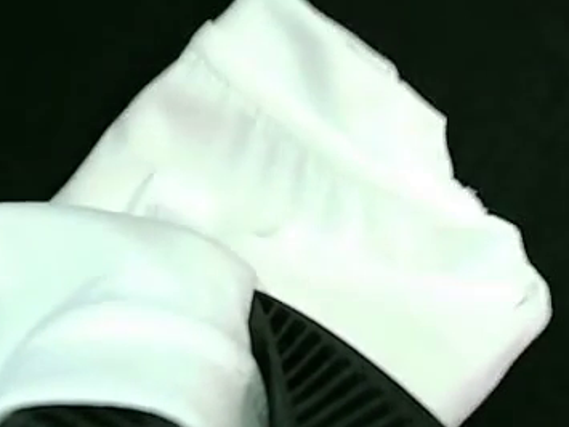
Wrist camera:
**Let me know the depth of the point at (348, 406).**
~9.8 cm.

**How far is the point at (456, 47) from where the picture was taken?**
~17.2 cm.

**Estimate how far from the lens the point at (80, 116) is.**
~18.7 cm.

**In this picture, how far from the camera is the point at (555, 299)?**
~17.0 cm.

